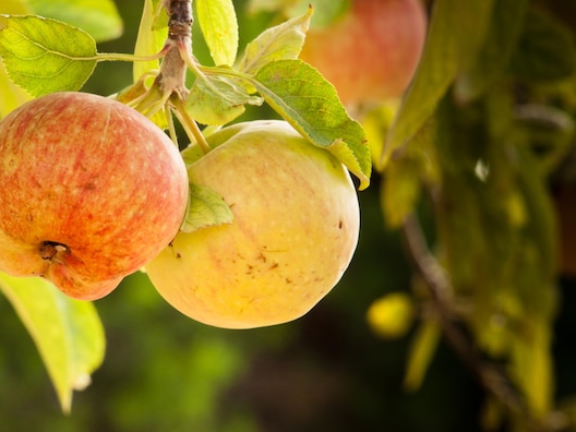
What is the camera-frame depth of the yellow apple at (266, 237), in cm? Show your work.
Edges: (147, 265), (348, 264)
Real size parallel to the image plane ≈ 6.5 cm
Apparent size = sqrt((348 - 147)^2 + (265 - 264)^2) = 201 px
Focal length ≈ 2010 px
Depth = focal length * real size / apparent size = 2010 * 6.5 / 201 = 65.0 cm
